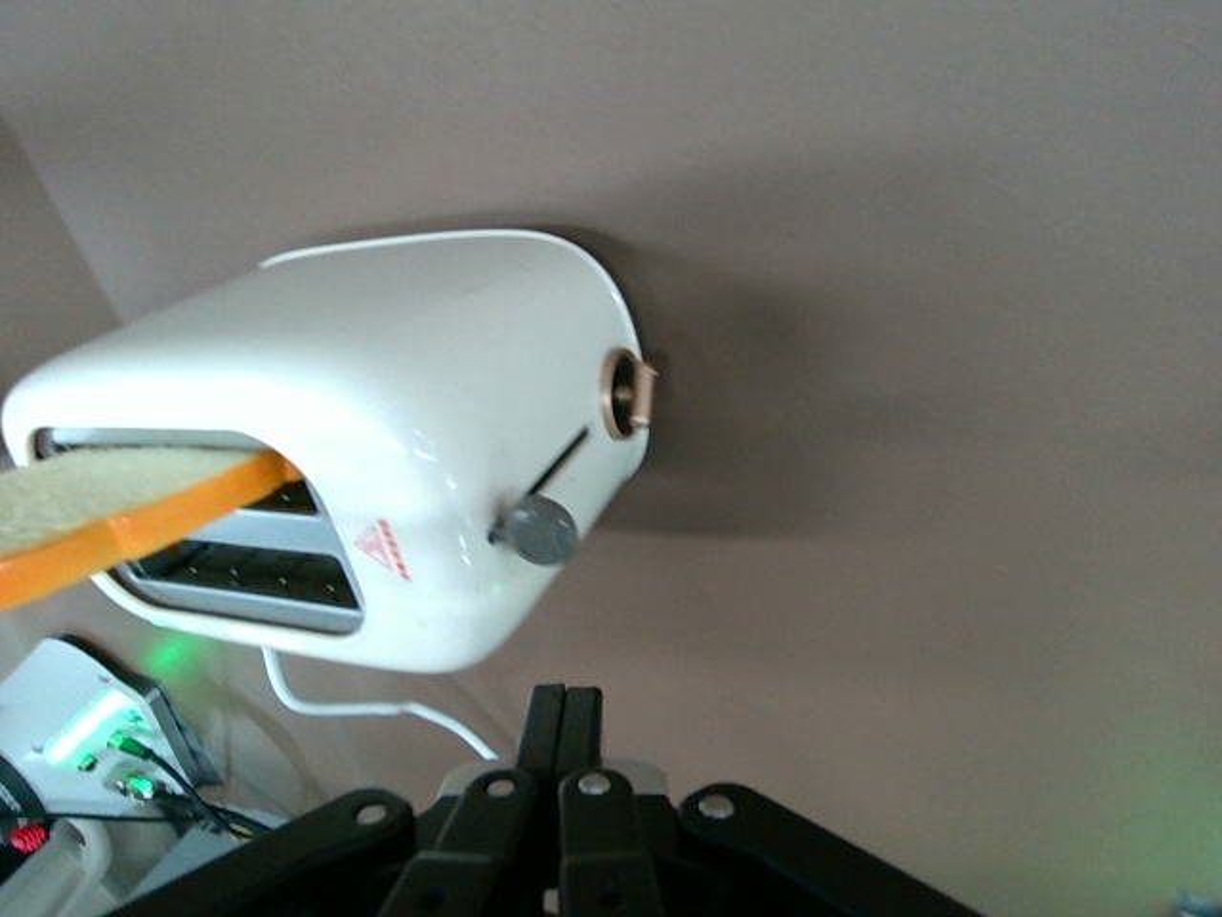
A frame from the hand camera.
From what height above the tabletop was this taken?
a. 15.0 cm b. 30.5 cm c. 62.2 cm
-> b
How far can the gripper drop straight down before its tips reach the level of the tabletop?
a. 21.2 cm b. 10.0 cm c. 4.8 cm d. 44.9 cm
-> a
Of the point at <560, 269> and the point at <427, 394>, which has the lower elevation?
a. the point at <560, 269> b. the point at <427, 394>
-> a
